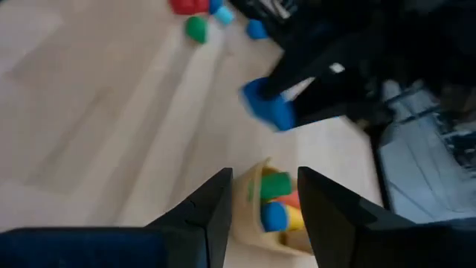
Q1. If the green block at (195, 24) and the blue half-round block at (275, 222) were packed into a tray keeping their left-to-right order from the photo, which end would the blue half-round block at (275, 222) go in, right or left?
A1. Right.

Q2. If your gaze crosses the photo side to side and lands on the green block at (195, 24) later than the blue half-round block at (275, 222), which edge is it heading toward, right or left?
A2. Left.

